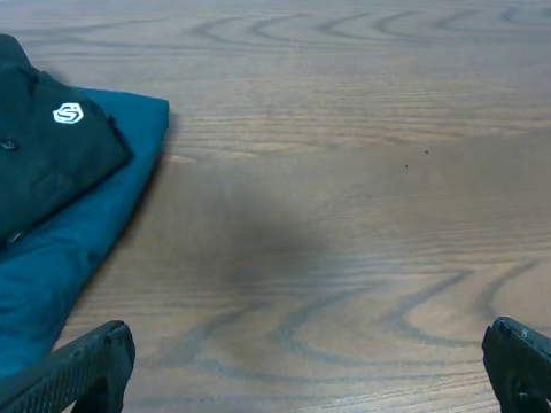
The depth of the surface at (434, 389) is 33 centimeters.
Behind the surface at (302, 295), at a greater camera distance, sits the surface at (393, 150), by 9 centimeters.
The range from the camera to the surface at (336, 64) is 55 centimeters.
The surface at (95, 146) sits 34 centimeters from the camera.
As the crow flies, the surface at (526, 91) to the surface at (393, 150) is 25 centimeters.
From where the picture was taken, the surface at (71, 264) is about 32 centimeters away.
